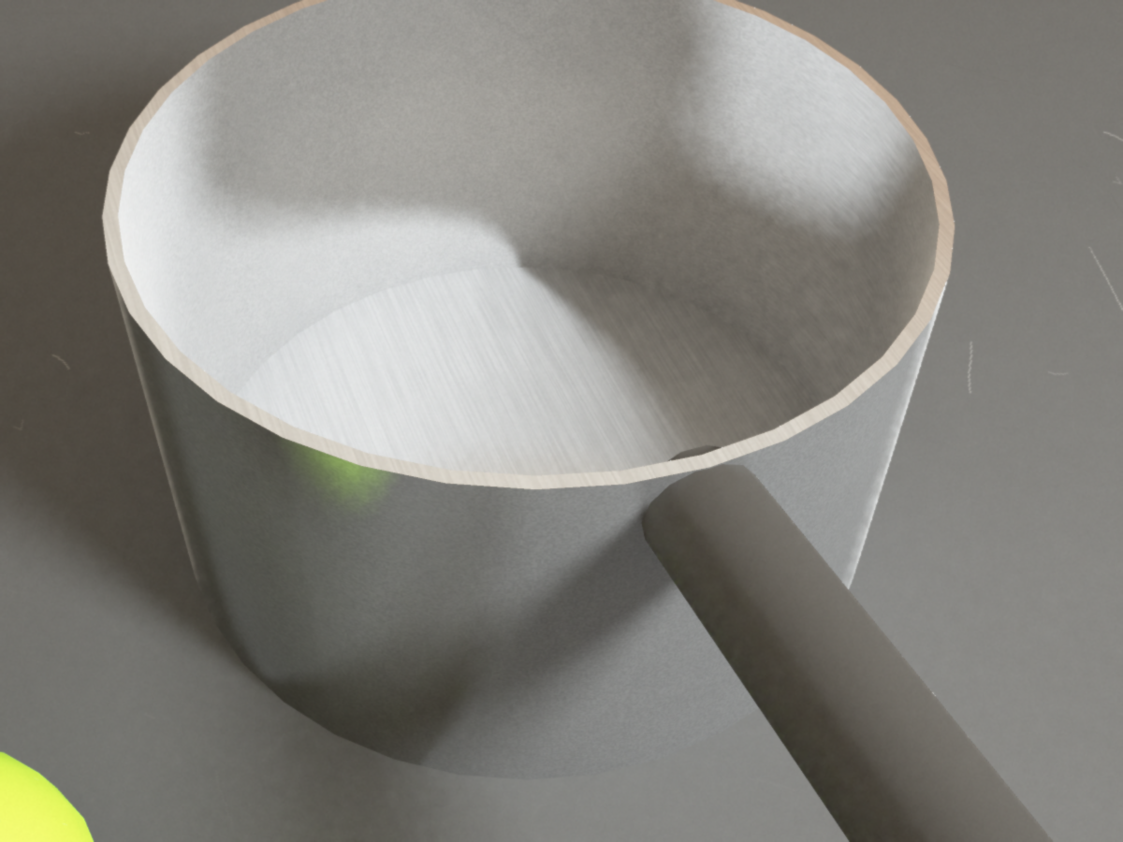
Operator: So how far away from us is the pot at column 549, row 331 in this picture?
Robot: ~0.410 meters
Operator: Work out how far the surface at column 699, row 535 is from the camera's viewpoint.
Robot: ~0.244 meters
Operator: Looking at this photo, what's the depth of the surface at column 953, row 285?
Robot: ~0.434 meters
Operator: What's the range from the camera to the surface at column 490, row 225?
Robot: ~0.417 meters
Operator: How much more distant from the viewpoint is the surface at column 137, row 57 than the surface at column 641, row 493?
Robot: ~0.250 meters
